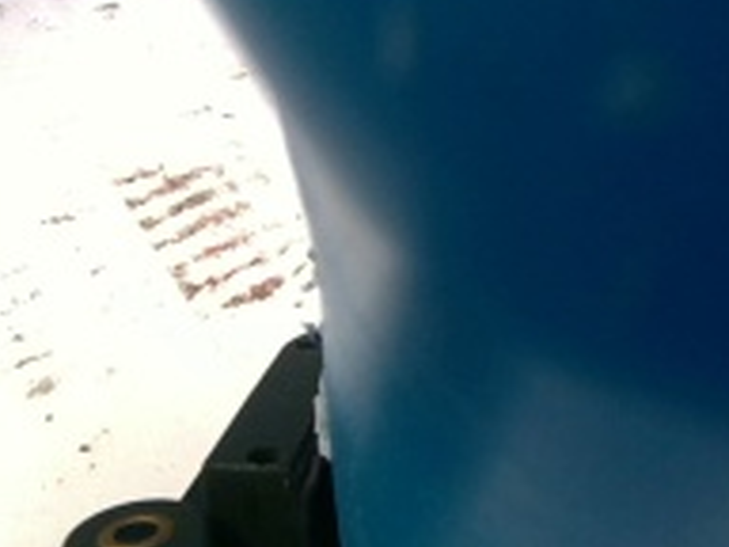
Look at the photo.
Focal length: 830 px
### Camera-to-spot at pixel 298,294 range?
22.1 centimetres

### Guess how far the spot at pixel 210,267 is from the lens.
23.1 centimetres

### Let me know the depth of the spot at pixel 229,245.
23.7 centimetres

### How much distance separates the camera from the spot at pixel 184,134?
27.9 centimetres

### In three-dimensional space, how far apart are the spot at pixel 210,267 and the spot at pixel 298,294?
2.7 centimetres

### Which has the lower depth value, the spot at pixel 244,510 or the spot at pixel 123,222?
the spot at pixel 244,510

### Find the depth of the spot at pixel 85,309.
22.3 centimetres

